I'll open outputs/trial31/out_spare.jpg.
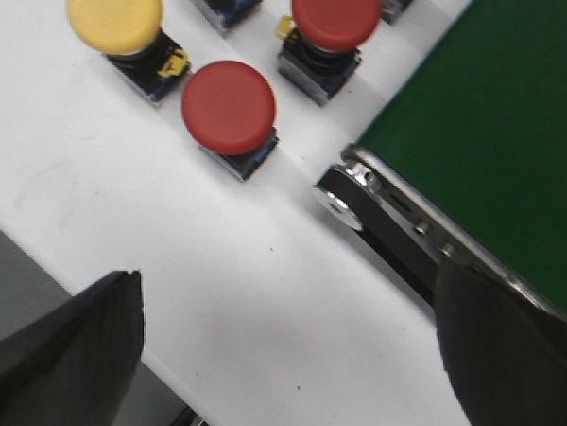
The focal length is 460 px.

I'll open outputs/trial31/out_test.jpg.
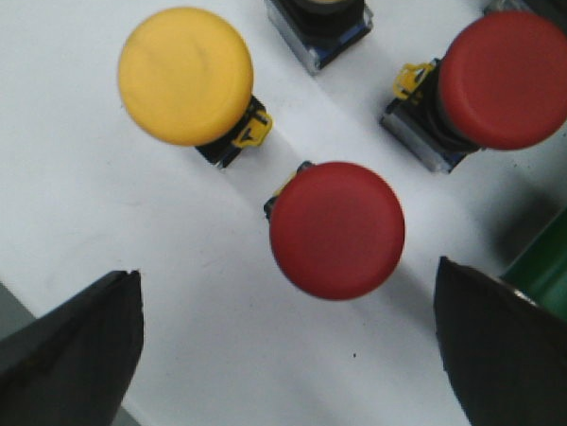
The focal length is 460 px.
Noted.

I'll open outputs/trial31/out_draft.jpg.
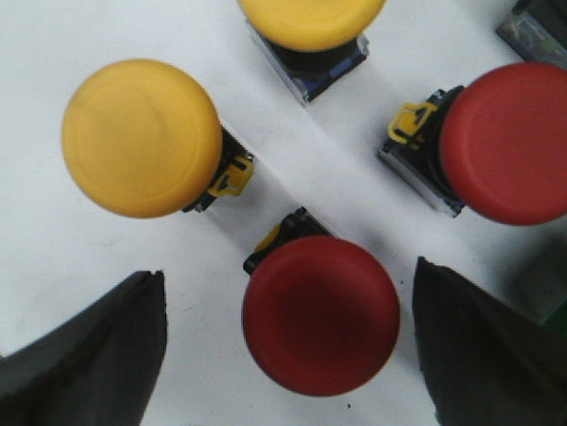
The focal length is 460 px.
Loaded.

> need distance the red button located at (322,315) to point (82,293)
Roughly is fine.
5in
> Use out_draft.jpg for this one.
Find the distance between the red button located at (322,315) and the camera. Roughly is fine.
4in
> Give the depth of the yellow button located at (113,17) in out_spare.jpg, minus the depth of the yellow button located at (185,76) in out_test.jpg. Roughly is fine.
2in
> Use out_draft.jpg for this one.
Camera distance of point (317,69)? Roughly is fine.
6in
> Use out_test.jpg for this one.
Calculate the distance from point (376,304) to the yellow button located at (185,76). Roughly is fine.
5in
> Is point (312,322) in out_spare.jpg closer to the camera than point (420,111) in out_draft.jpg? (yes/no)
no
